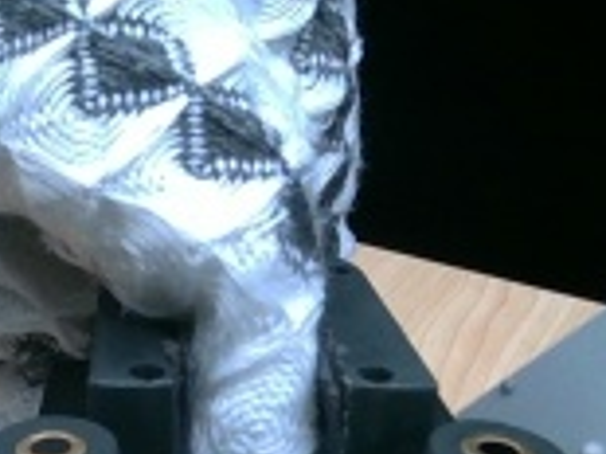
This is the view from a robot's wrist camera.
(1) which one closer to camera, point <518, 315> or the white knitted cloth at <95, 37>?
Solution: the white knitted cloth at <95, 37>
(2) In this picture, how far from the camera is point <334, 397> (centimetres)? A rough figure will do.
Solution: 8 centimetres
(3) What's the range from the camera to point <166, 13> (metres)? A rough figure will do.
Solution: 0.08 metres
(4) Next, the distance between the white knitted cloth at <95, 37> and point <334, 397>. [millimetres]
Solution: 40 millimetres
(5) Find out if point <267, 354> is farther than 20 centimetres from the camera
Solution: no
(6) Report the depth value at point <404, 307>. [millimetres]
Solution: 541 millimetres
